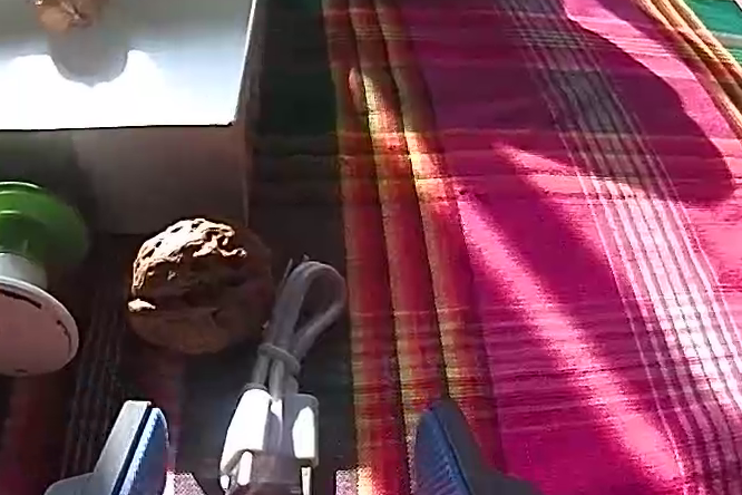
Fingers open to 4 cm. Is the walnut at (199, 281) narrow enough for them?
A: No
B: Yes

B

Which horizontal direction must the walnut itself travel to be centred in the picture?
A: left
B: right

B

